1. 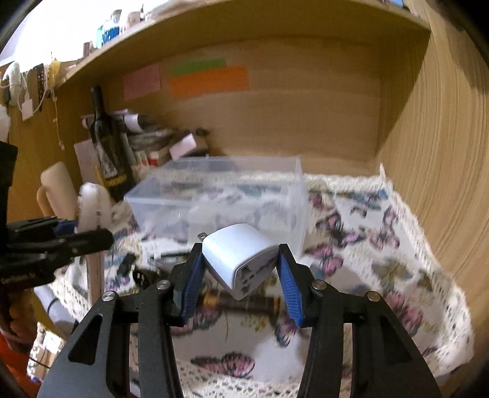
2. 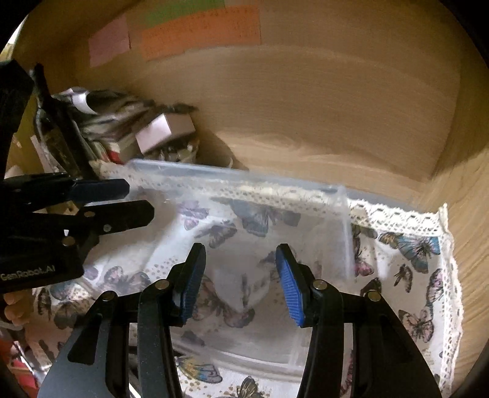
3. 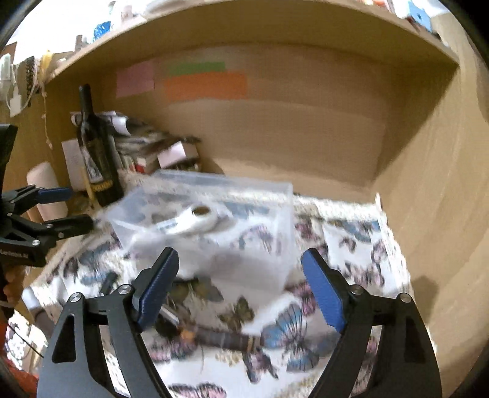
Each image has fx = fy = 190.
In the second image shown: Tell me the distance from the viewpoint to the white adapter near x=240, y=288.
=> Approximately 17.2 cm.
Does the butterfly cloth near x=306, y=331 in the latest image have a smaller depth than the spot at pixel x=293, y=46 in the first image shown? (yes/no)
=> Yes.
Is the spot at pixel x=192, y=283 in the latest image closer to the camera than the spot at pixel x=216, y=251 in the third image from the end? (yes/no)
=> No.
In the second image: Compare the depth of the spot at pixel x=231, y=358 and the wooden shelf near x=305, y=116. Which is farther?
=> The wooden shelf near x=305, y=116.
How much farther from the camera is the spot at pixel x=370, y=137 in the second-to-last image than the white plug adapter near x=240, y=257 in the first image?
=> 12.1 cm.
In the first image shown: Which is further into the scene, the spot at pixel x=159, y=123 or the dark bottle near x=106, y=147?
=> The spot at pixel x=159, y=123.
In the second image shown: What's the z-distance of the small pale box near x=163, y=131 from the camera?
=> Approximately 24.2 cm.
